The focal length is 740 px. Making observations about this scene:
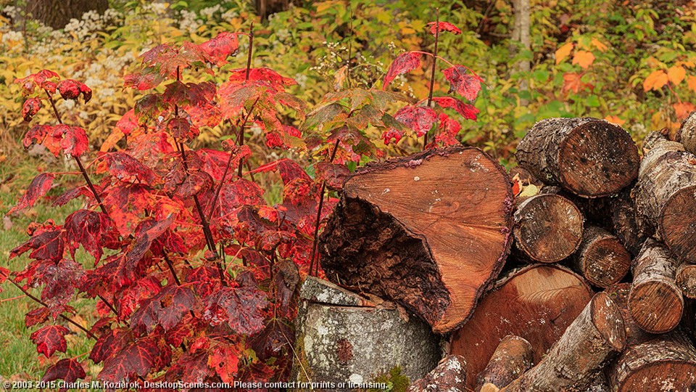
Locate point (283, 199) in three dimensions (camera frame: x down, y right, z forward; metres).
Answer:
(0.02, -0.27, 3.12)

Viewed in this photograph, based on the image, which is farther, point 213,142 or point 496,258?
point 213,142

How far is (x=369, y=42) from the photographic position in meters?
7.83

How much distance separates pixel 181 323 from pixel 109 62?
5.07m

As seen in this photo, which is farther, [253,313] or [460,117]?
[460,117]

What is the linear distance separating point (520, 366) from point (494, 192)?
0.68m

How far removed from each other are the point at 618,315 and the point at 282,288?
1.30m

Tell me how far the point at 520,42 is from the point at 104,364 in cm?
594

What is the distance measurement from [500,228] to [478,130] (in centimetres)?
454

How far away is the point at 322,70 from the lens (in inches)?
149

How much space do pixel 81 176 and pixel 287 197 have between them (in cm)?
468

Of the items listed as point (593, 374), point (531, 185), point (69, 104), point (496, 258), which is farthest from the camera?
point (69, 104)

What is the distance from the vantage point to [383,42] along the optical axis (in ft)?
24.7

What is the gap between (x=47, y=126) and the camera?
2.79 meters

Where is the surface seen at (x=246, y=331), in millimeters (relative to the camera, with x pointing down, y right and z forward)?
(488, -368, 2658)

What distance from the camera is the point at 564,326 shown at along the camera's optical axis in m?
2.98

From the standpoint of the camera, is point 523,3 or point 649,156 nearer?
point 649,156

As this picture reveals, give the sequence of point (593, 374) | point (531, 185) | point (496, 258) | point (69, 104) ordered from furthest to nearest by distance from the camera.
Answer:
point (69, 104) → point (531, 185) → point (496, 258) → point (593, 374)

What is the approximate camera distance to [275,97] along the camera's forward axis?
2.74 metres

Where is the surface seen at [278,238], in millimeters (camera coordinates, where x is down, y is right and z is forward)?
(162, -267, 2809)

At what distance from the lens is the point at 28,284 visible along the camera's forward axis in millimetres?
2936

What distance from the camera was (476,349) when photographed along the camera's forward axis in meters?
3.00

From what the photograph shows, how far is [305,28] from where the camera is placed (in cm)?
866
